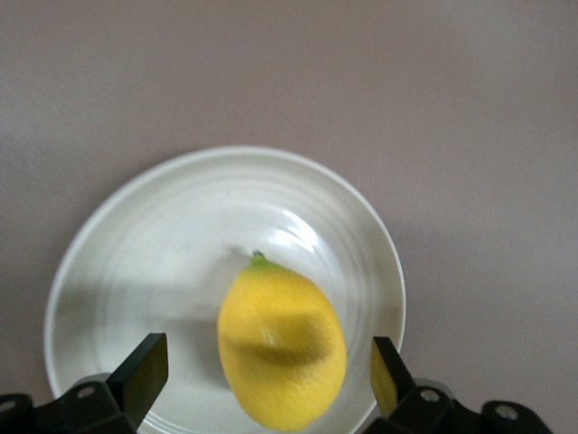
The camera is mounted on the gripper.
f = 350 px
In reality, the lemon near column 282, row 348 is 0.068 m wide.
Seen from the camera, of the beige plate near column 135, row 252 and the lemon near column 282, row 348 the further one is the beige plate.
